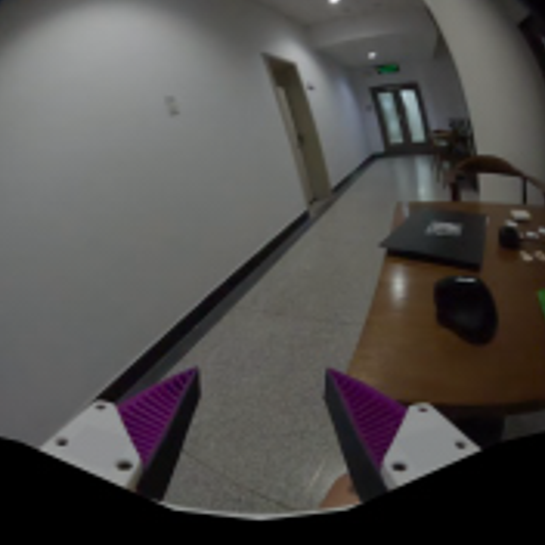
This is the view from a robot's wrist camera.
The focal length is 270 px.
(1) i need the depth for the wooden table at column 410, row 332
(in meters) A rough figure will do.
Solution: 0.33 meters
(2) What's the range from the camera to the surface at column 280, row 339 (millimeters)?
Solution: 1532 millimeters
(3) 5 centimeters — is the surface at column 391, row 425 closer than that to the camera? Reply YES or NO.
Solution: NO
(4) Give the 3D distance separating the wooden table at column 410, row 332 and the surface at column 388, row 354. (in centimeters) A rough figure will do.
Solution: 5 centimeters
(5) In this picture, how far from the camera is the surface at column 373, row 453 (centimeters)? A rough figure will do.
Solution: 7 centimeters
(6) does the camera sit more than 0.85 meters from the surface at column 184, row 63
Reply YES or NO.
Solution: YES
